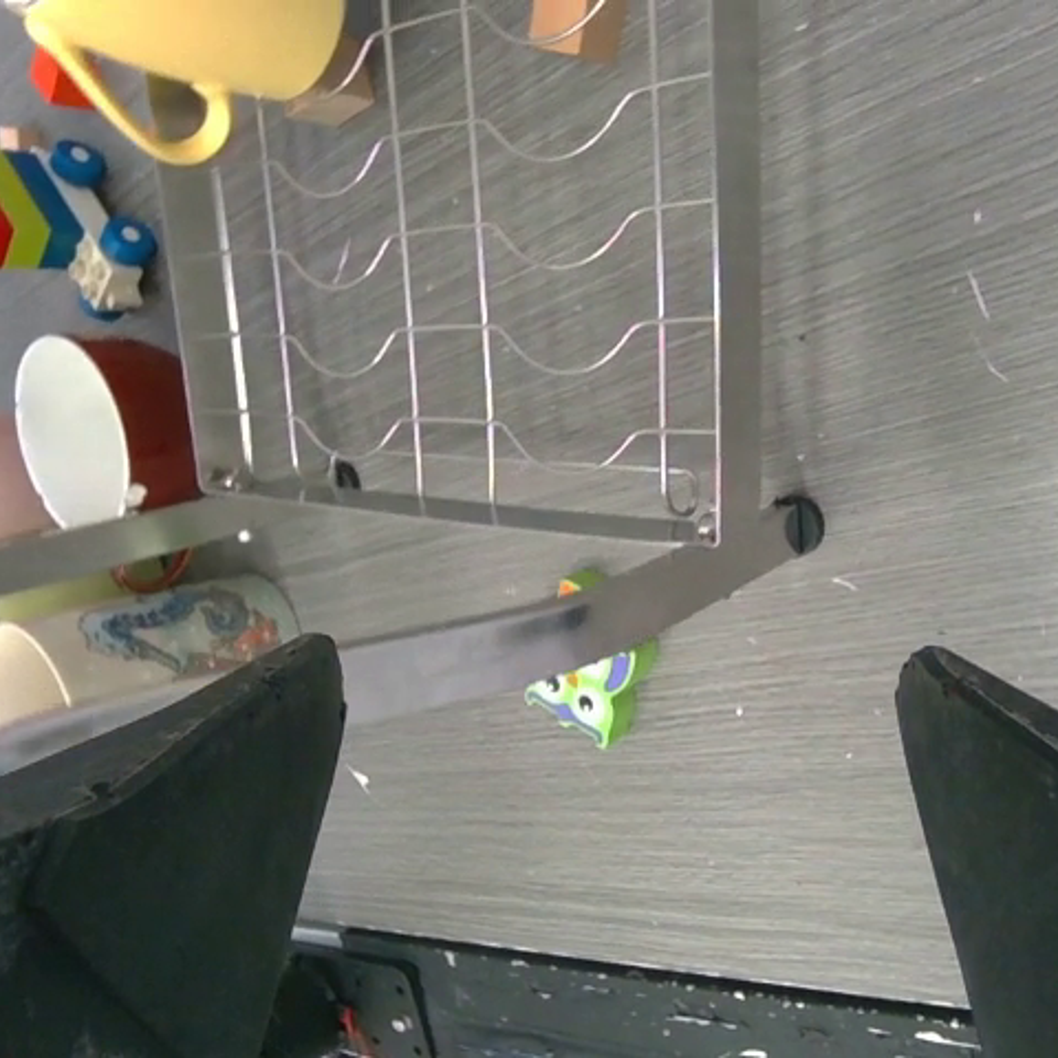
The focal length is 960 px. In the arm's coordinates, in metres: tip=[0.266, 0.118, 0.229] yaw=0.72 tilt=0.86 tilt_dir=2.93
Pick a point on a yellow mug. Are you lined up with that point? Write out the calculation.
Yellow mug: pixel (254, 45)
Where the gripper would land if it went straight down: (989, 480)
Gap right in the image ≈ -0.263 m
Gap up in the image ≈ 0.158 m
Image right, in the arm's axes = (cos(yaw), sin(yaw)) = (cos(0.72), sin(0.72)) = (0.752, 0.659)
Image up, in the arm's axes = (-sin(yaw), cos(yaw)) = (-0.659, 0.752)
Move = gap right × image right + gap up × image up = -0.263 × (0.752, 0.659) + 0.158 × (-0.659, 0.752) = (-0.302, -0.055) m
Goal = tip + move = (0.266, 0.118) + (-0.302, -0.055) = (-0.036, 0.063) m
Distance to move = √((-0.302)² + (-0.055)²) = 0.307 m
Lined up (within 0.02 m)? 0.307 ≥ 0.02, so no
